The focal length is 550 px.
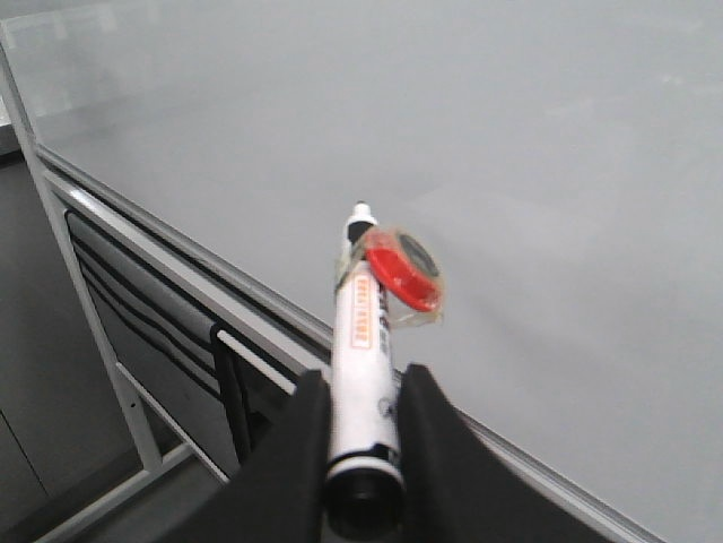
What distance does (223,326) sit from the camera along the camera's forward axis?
56.7cm

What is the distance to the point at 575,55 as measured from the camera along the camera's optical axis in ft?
0.656

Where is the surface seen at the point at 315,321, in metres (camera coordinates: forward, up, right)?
(0.405, -0.046, -0.037)

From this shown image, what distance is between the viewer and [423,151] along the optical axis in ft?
0.884

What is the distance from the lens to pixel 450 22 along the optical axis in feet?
0.755

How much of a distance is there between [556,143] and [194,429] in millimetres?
702

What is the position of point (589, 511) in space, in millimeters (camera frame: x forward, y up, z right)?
(286, -129, 114)

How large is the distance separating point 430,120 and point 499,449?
0.187 meters

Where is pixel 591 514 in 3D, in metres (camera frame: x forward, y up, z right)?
(0.285, -0.130, 0.115)

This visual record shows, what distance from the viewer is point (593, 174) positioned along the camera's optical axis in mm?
214

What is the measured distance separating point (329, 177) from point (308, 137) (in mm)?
26

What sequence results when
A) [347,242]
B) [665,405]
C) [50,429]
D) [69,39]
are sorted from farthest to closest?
[50,429] > [69,39] > [665,405] > [347,242]

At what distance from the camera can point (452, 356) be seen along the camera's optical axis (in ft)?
1.047

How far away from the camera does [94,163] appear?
623 mm

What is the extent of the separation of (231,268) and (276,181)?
0.135 meters

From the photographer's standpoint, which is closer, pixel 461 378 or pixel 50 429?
pixel 461 378

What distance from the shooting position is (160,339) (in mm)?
698

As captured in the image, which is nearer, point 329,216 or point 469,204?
point 469,204

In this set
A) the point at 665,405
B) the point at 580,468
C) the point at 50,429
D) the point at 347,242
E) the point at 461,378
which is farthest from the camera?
the point at 50,429

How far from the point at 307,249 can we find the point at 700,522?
10.23 inches

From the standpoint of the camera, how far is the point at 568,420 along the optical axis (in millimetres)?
276

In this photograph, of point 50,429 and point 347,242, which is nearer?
point 347,242

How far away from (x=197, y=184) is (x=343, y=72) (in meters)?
0.216
